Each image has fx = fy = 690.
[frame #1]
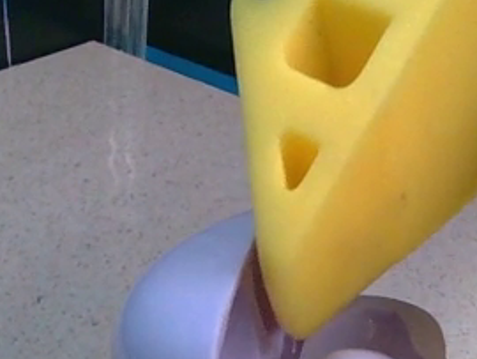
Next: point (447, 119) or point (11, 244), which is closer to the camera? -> point (447, 119)
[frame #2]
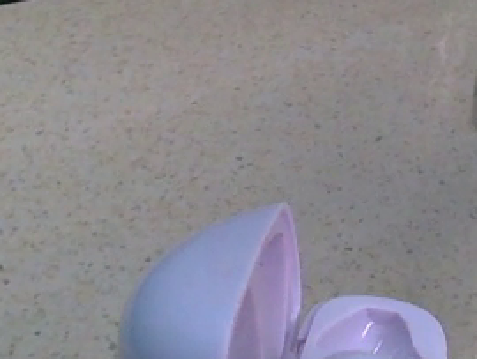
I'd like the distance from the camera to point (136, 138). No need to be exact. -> 495 mm
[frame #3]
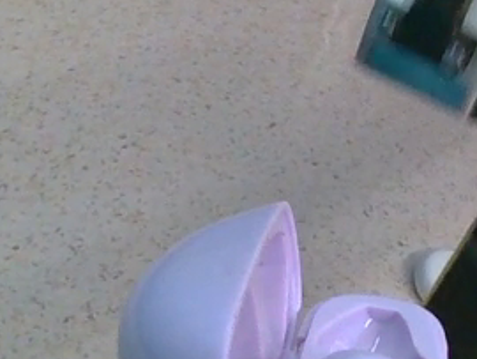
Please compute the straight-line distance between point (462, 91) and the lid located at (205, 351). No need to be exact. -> 131 mm
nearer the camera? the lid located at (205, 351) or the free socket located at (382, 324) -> the lid
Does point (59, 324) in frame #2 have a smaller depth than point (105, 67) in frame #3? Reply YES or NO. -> YES
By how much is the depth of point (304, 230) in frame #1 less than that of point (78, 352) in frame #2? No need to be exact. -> 291 mm
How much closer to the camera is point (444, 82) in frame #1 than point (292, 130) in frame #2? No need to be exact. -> 434 mm
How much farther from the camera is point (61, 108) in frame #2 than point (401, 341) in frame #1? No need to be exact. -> 424 mm
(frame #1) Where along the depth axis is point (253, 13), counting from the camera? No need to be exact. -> 84 mm
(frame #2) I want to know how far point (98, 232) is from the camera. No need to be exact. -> 426 mm
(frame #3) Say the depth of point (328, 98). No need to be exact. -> 548 mm
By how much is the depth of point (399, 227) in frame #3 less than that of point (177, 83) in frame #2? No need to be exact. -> 87 mm
